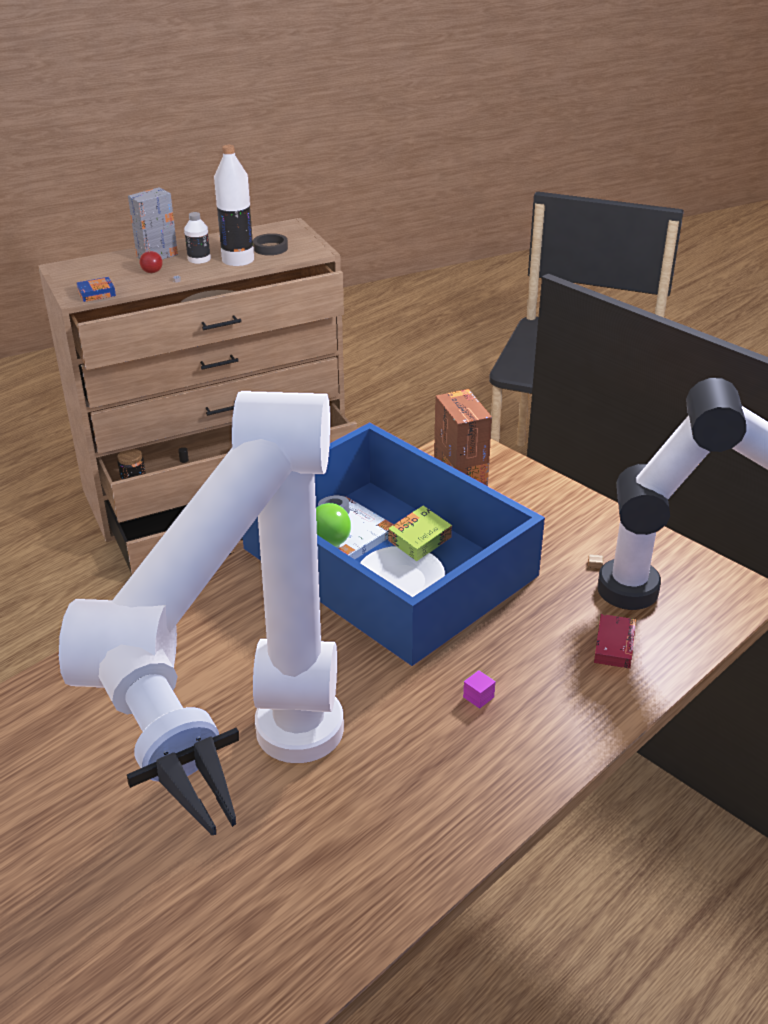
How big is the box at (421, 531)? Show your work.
Physical size ≈ 8.8 cm
Edge pixels: (399, 547), (441, 518)
Size in pixels = √((441 − 399)² + (547 − 518)²) = 51 px
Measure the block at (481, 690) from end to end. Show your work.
Physical size ≈ 4.8 cm
Edge pixels: (466, 680), (492, 698)
Size in pixels = √((492 − 466)² + (698 − 680)²) = 32 px
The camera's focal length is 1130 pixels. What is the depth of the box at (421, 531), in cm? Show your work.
Depth = focal length × physical size / size in pixels = 1130 × 8.8 / 51 = 195.0 cm
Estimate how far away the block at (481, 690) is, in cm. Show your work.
Depth = focal length × physical size / size in pixels = 1130 × 4.8 / 32 = 169.5 cm
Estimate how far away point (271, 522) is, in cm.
134.7
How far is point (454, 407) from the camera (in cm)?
196.2
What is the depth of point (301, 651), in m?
1.454
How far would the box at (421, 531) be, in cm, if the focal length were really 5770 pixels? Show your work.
Depth = focal length × physical size / size in pixels = 5770 × 8.8 / 51 = 995.6 cm
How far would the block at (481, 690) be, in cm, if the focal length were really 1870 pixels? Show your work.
Depth = focal length × physical size / size in pixels = 1870 × 4.8 / 32 = 280.5 cm
